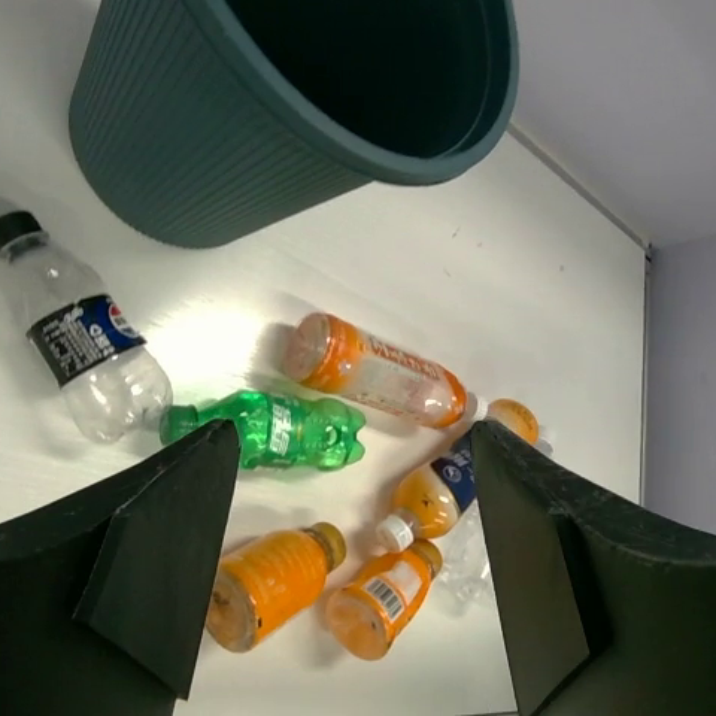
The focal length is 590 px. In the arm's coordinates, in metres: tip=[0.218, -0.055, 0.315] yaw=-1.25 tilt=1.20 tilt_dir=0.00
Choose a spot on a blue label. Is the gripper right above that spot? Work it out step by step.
Blue label: at (88, 331)
Spot straight below the gripper: (69, 462)
Gap right in the picture ≈ -0.008 m (measured parallel to the ground, though from here the point appears right of the landing spot)
Gap up in the picture ≈ 0.077 m
Picture right, in the arm's axes = (cos(yaw), sin(yaw)) = (cos(-1.25), sin(-1.25)) = (0.315, -0.949)
Picture up, in the arm's axes = (-sin(yaw), cos(yaw)) = (0.949, 0.315)
Move = gap right · picture right + gap up · picture up = -0.008 · (0.315, -0.949) + 0.077 · (0.949, 0.315) = (0.071, 0.032) m
Target = tip + move = (0.218, -0.055) + (0.071, 0.032) = (0.289, -0.023) m
Distance to move = √(0.071² + 0.032²) = 0.078 m
Lined up (within 0.02 m)? 0.078 ≥ 0.02, so no
